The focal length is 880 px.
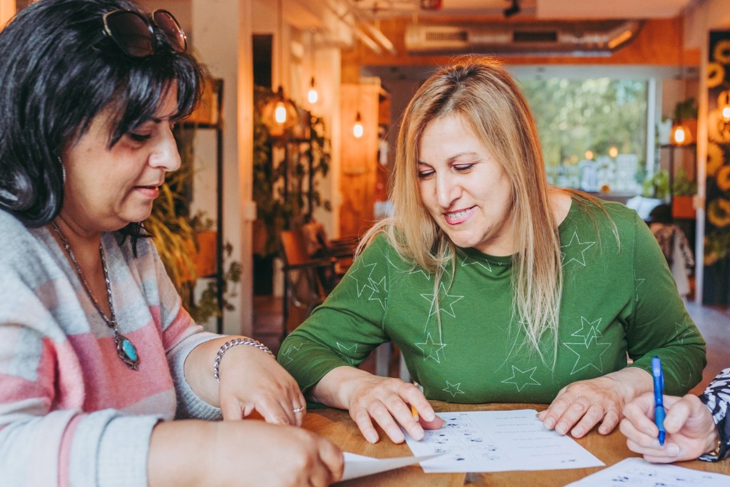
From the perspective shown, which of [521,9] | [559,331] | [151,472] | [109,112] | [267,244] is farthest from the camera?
[521,9]

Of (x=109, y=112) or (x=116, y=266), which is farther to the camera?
(x=116, y=266)

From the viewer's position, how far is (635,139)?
1679 cm

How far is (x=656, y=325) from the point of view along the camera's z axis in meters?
2.05

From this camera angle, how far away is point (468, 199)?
2.01 metres

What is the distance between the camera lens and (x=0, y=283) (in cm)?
112

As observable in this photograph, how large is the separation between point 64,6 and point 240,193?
662cm

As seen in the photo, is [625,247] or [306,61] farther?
[306,61]

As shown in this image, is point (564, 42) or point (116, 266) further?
point (564, 42)

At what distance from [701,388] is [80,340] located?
186cm

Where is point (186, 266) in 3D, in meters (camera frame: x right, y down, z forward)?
(-1.03, 0.13, 5.22)

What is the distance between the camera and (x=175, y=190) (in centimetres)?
593

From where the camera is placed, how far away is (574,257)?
2037 millimetres

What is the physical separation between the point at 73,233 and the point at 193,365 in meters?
0.36

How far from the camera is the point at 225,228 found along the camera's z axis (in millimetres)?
7903

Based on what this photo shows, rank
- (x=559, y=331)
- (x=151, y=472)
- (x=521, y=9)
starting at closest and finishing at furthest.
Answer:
(x=151, y=472)
(x=559, y=331)
(x=521, y=9)

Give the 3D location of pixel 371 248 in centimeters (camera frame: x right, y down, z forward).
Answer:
(2, 1, 218)

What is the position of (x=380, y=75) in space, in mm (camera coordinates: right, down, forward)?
(259, -2719, 14225)

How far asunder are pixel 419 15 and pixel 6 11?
9.68 metres

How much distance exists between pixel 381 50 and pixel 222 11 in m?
5.95

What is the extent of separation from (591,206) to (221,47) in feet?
20.1

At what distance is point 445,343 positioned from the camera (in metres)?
1.99

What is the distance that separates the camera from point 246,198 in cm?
808
